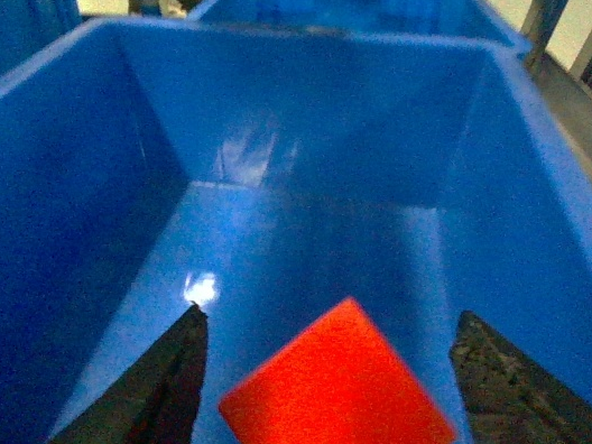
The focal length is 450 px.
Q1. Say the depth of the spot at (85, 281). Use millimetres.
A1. approx. 380 millimetres

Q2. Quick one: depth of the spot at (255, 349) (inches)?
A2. approx. 13.4 inches

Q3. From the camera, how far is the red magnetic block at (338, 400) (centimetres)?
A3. approx. 10.0 centimetres

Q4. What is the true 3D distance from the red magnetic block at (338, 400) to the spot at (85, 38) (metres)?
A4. approx. 0.373 metres

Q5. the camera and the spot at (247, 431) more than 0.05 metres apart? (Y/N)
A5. Y

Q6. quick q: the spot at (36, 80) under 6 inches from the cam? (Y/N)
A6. N

